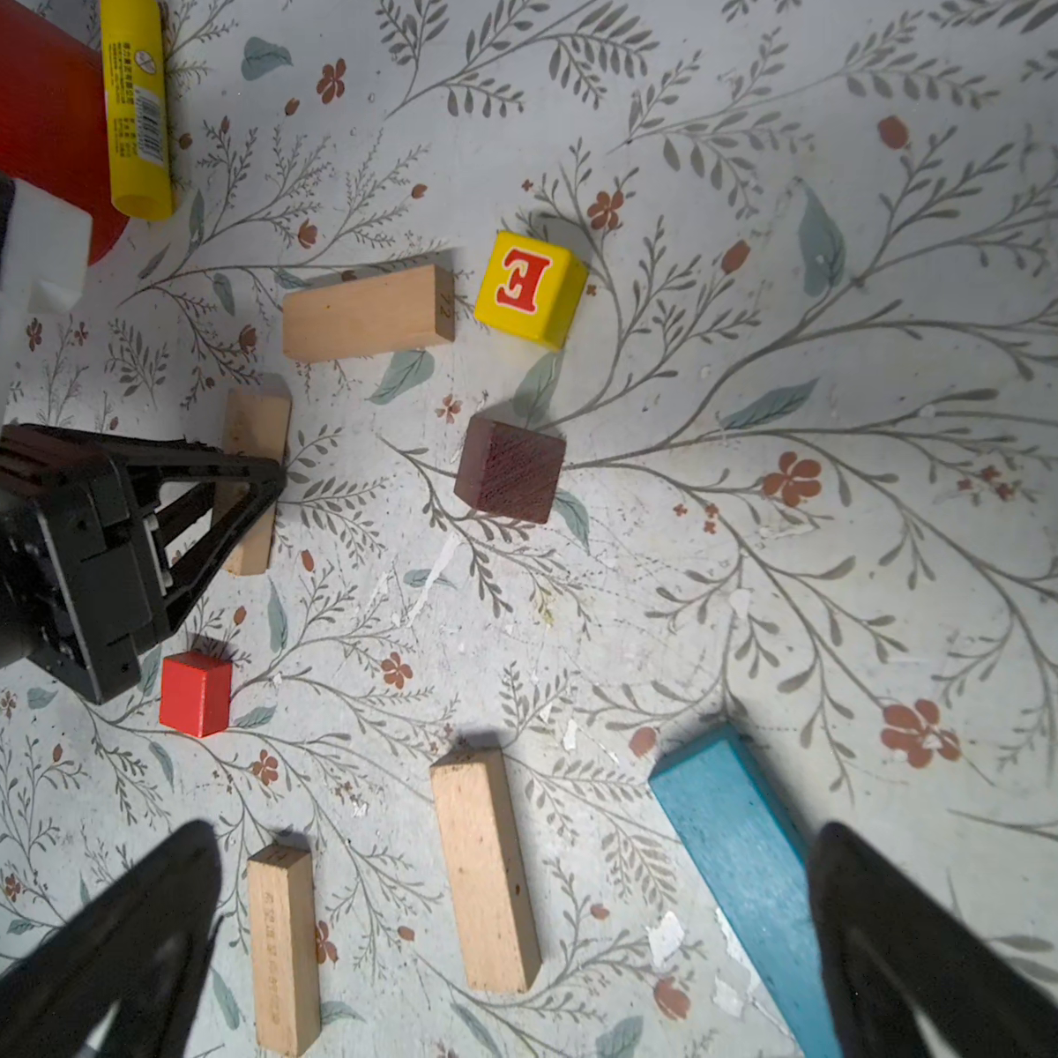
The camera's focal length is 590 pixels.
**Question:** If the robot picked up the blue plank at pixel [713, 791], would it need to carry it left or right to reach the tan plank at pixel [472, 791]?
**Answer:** left

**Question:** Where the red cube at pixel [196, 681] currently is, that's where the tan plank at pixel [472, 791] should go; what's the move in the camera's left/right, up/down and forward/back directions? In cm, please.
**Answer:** 13.1 centimetres to the left, then 2.3 centimetres up, then 5.7 centimetres forward

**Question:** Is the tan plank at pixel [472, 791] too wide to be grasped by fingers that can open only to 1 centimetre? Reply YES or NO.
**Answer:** YES

